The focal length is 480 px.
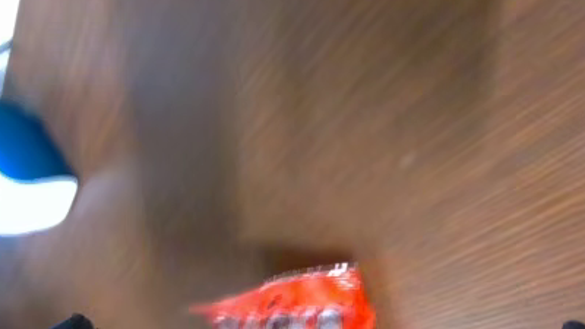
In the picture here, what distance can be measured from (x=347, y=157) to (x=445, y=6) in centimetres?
8.5

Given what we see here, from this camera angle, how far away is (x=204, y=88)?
29.2cm

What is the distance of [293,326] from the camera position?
10.31 inches

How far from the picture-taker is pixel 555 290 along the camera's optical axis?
0.183m

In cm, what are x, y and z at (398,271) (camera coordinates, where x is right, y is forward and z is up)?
(5.3, 23.4, -5.3)

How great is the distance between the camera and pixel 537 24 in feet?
0.528

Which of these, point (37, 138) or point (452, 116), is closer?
point (452, 116)

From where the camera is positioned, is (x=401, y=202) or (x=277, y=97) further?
(x=277, y=97)

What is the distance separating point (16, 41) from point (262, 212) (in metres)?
0.316

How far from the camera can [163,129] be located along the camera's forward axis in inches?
13.16

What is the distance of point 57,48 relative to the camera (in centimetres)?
40.1

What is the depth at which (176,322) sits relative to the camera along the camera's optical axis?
0.408 meters

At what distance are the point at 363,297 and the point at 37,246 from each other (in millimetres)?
483

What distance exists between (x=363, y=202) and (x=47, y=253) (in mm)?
471

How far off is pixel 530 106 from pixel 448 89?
3.3cm

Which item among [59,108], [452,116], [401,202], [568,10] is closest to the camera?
[568,10]

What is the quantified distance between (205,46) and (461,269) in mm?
186

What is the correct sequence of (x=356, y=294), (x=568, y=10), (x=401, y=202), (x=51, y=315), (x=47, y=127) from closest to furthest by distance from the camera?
(x=568, y=10) < (x=401, y=202) < (x=356, y=294) < (x=47, y=127) < (x=51, y=315)

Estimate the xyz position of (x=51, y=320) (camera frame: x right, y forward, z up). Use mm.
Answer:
(-317, 645, -207)

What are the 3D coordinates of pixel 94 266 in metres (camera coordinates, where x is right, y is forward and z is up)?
(-0.198, 0.490, -0.103)

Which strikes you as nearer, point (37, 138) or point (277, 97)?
point (277, 97)

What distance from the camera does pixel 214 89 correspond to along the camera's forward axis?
28.6cm

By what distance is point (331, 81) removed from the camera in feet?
0.746
